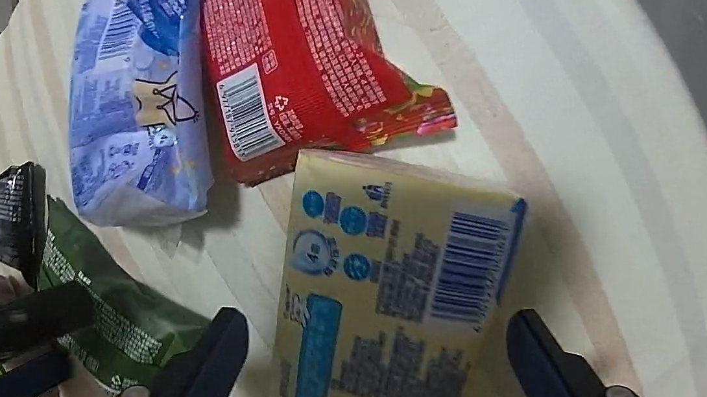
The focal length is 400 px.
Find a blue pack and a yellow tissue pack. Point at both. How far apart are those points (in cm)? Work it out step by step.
Blue pack: at (140, 105), depth ≈ 11.4 cm
Yellow tissue pack: at (386, 286), depth ≈ 10.2 cm
Offset in the image plane ≈ 9.9 cm
Depth offset = 11.4 - 10.2 = 1.2 cm
Total distance = √(offset in the image plane² + depth offset²) = √(9.9² + 1.2²) = 10.0 cm
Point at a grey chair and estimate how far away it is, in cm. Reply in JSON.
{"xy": [678, 21], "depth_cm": 35.0}
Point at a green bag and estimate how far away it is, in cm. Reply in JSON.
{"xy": [120, 312], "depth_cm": 14.5}
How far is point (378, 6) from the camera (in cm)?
13.6
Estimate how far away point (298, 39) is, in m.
0.11
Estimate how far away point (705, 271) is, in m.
0.12
